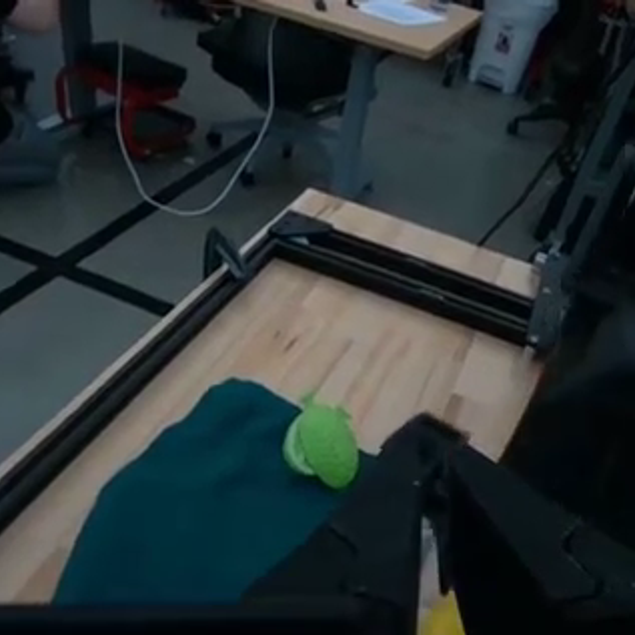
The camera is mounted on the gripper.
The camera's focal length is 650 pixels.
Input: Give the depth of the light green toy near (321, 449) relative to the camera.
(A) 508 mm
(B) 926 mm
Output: (A) 508 mm
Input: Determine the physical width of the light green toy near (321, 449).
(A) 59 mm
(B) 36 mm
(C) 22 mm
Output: (A) 59 mm
